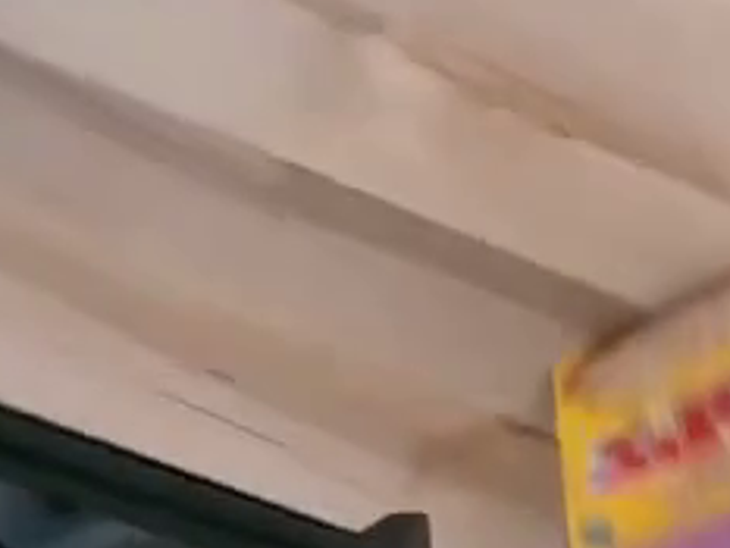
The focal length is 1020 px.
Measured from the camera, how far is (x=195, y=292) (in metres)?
0.294

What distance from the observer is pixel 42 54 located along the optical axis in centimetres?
28.7

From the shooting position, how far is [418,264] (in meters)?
0.282

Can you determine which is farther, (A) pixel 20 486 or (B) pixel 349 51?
(A) pixel 20 486

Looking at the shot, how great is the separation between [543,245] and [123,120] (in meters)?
0.113

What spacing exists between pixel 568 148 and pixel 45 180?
0.450 ft

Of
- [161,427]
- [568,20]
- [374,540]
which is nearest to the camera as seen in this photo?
[374,540]

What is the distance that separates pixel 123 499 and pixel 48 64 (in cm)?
12.0

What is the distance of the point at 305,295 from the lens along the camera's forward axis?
0.948 feet

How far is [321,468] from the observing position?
0.299 m

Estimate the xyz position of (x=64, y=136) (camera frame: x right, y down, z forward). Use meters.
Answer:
(-0.075, -0.035, 0.291)

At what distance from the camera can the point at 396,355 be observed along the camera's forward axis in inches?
11.34

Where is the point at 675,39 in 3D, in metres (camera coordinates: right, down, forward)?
(0.080, -0.061, 0.258)

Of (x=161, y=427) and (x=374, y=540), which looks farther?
(x=161, y=427)

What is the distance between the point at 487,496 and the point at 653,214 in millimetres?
95

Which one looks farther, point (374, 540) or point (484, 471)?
point (484, 471)

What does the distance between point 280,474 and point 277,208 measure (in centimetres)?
7.7

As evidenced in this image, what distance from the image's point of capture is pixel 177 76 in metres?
0.283

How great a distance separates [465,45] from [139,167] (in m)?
0.091

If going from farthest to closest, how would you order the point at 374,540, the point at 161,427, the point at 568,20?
the point at 161,427 → the point at 568,20 → the point at 374,540

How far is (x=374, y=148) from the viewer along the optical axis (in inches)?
10.93

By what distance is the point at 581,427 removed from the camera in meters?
0.231

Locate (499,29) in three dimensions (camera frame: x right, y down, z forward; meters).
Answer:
(0.035, -0.062, 0.266)
